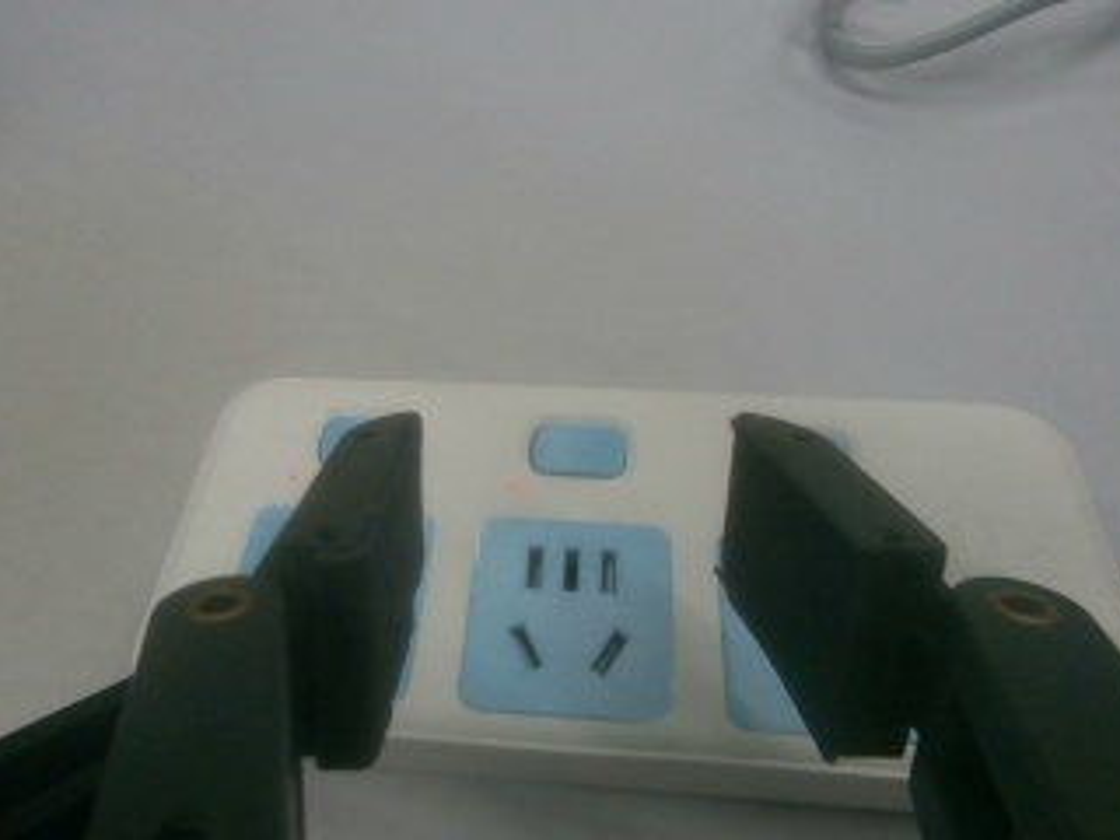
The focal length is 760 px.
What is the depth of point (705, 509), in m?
0.138
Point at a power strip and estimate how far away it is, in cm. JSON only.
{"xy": [589, 677], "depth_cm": 12.2}
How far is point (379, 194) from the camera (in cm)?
23.9
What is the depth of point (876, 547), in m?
0.069
